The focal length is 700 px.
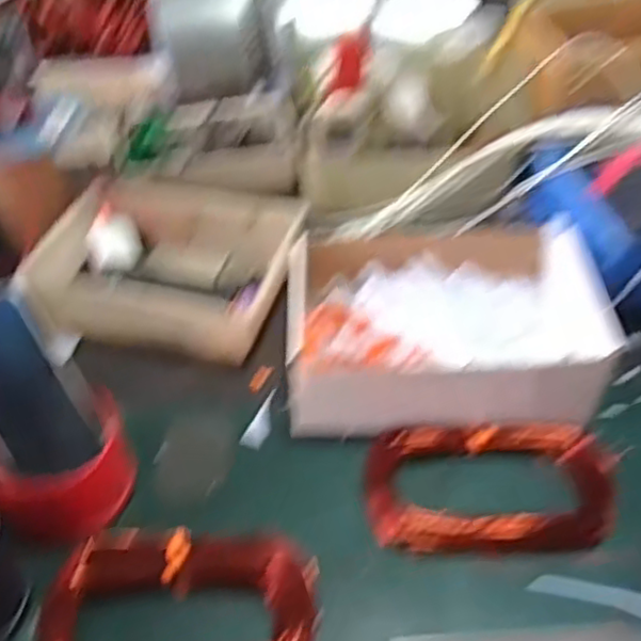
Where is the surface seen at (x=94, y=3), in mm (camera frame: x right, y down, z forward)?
(-363, -481, 1190)

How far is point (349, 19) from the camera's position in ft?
3.172

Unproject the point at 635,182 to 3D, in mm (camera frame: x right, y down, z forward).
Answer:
(279, -113, 708)

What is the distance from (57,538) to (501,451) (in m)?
0.348

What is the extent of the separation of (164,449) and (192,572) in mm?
131

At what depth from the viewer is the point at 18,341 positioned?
52.3 cm

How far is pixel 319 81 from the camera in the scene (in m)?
0.863

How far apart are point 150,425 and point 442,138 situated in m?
0.434

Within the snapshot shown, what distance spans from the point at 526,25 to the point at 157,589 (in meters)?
0.728

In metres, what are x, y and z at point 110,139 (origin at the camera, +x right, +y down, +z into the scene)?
(-0.263, -0.214, 0.900)

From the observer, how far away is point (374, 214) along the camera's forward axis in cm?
79.9

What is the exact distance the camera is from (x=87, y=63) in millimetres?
1154

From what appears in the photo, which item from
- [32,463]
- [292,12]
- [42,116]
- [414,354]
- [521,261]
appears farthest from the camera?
[292,12]

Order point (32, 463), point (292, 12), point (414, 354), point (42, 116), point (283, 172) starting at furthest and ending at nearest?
point (292, 12)
point (283, 172)
point (42, 116)
point (414, 354)
point (32, 463)

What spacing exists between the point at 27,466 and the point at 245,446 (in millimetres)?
178

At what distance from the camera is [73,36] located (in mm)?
1194

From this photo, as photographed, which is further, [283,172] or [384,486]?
[283,172]

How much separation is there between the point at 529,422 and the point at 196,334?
1.005ft

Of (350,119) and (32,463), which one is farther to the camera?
(350,119)

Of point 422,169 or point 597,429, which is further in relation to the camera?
point 422,169

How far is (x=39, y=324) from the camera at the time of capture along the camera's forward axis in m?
0.673

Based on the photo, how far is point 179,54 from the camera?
3.141 feet

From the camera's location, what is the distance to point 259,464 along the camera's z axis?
55.9cm
